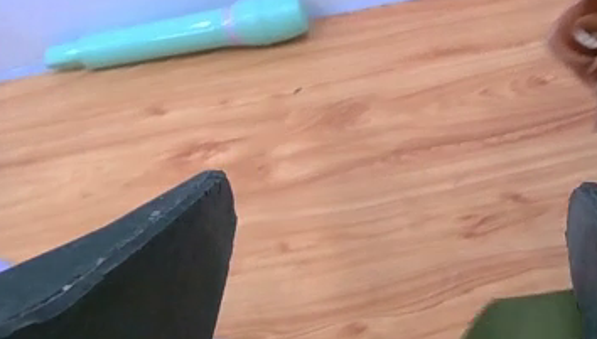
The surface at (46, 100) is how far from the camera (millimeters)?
About 669mm
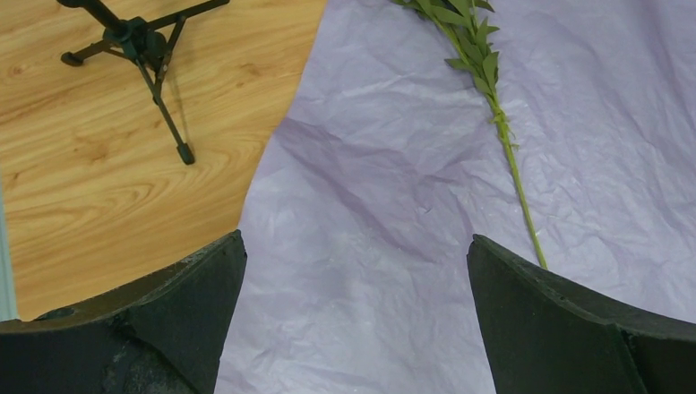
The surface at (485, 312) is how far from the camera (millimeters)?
About 126mm
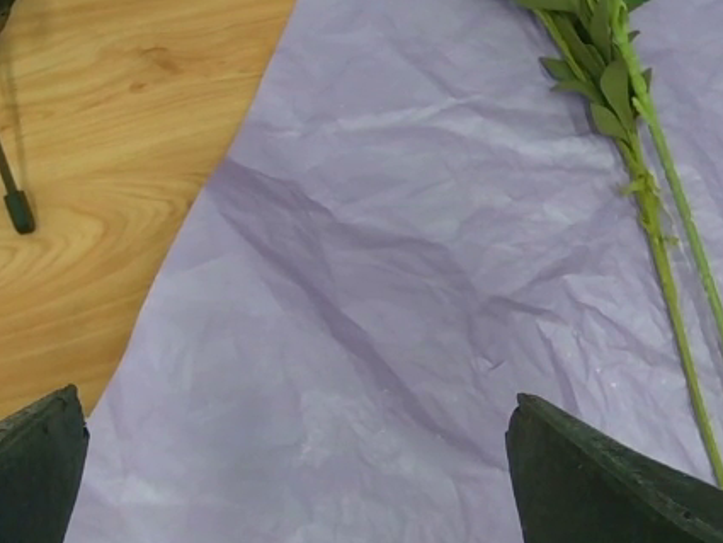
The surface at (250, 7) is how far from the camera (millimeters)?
About 409mm
